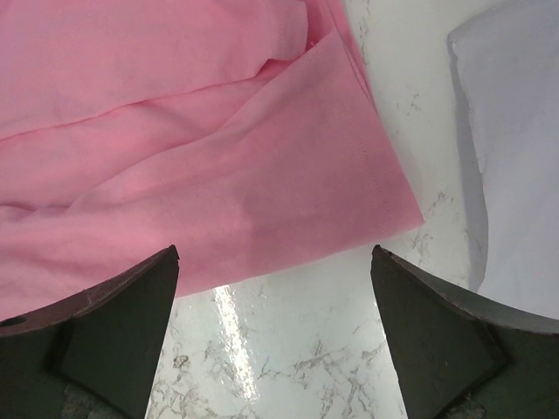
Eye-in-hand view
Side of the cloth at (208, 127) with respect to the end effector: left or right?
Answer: left
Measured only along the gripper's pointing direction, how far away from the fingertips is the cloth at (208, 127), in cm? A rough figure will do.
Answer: 10
